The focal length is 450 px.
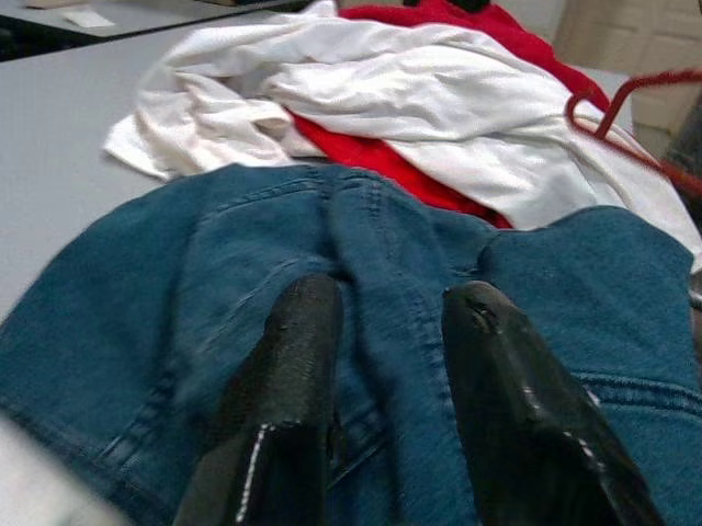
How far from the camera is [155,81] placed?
37.4 centimetres

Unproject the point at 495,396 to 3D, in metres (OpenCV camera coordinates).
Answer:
(0.021, 0.020, 0.068)

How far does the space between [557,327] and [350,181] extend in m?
0.103

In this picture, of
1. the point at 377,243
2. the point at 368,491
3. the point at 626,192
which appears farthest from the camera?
the point at 626,192

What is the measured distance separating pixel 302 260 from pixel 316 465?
0.358ft

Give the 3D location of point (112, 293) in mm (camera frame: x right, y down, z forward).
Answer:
(-106, 13, 193)

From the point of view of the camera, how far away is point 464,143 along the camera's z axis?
1.093ft

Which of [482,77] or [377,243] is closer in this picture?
[377,243]

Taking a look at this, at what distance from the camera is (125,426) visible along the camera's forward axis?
151 mm

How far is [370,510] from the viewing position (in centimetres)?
10.9

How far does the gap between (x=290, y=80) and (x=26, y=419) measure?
1.010ft

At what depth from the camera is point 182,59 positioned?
1.228 ft

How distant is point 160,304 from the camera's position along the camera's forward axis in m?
0.179

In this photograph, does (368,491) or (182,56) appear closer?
(368,491)

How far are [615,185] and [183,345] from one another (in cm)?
27.4

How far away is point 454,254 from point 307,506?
0.183m

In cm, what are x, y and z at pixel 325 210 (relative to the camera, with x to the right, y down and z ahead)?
(-1.4, -2.2, 19.2)

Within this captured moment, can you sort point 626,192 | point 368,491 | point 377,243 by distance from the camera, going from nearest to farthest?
point 368,491, point 377,243, point 626,192

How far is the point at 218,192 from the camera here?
0.214m

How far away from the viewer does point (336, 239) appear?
6.67 inches

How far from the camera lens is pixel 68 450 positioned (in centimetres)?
15.3

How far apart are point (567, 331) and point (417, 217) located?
7.6cm

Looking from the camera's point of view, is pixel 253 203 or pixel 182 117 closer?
pixel 253 203
